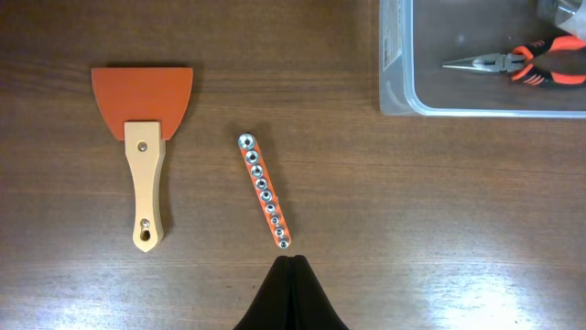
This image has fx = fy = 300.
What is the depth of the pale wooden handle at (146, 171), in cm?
29.5
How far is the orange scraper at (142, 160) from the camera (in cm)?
29.7
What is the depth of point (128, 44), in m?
0.301
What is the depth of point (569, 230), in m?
0.323
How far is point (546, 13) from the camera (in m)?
0.303
